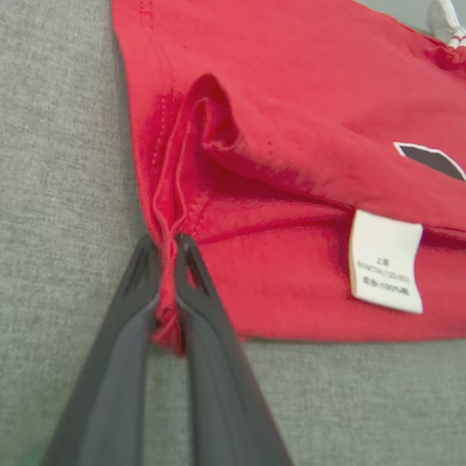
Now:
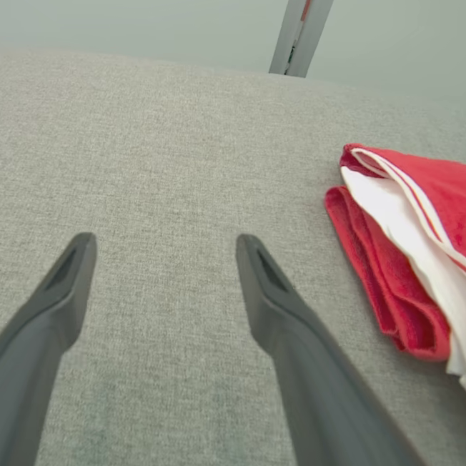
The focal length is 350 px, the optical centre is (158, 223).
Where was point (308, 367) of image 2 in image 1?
on the gripper
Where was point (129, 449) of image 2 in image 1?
out of view
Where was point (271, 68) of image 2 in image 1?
out of view
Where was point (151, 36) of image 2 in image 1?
out of view
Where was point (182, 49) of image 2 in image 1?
out of view
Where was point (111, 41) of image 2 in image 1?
out of view
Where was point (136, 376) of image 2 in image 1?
out of view
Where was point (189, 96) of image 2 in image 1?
out of view
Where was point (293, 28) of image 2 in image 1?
out of view
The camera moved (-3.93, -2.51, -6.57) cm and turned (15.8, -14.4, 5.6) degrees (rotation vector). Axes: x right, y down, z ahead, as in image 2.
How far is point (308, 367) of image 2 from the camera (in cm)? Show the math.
Match in image 1: it moves with the camera, so can't triangulate
Estimated depth ≈ 6.6 cm
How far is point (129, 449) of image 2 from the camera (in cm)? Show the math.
Match in image 1: out of view, so can't triangulate
Estimated depth ≈ 13.2 cm
